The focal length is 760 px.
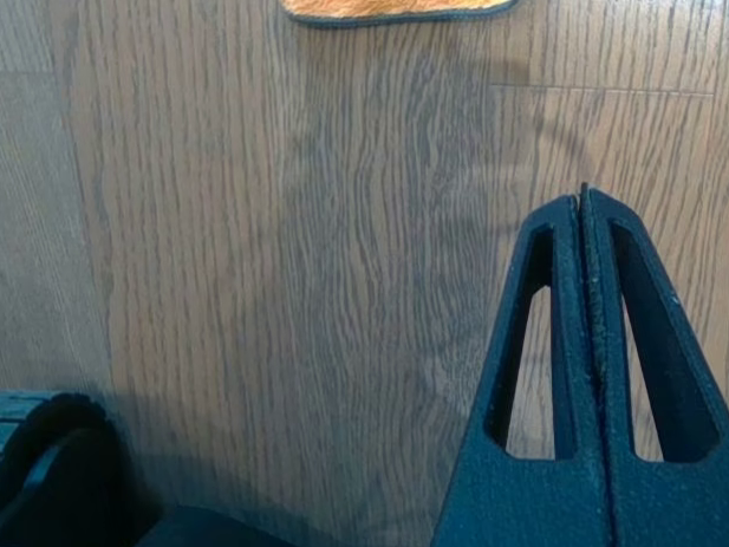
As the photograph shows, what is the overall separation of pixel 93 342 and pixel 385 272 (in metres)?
0.21

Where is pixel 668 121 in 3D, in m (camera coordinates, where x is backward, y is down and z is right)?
(-0.403, -0.087, 0.170)

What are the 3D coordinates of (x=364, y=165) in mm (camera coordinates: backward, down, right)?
(-454, -64, 0)

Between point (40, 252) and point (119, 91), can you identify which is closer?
point (119, 91)

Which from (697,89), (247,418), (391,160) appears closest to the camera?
(697,89)

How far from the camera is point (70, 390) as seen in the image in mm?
564

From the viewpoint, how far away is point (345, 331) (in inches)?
19.69

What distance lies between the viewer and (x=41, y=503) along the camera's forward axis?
18.56 inches

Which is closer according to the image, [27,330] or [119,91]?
[119,91]

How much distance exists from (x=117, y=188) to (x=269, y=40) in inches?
5.39

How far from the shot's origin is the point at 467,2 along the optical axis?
39.8cm

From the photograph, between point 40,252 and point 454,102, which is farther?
point 40,252

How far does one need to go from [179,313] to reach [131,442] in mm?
114

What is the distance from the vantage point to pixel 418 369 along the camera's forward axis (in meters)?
0.50

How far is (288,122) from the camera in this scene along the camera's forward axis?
45.4cm

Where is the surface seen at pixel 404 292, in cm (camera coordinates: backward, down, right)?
(-48.0, 1.1, 2.5)

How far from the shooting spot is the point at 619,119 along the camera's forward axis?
410mm

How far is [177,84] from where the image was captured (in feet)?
1.51

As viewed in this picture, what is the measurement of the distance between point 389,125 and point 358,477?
251mm

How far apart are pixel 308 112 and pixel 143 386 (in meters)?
0.23

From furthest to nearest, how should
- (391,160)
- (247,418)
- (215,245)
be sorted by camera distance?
(247,418) > (215,245) > (391,160)

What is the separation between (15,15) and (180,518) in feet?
1.12

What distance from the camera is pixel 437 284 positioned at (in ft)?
1.55
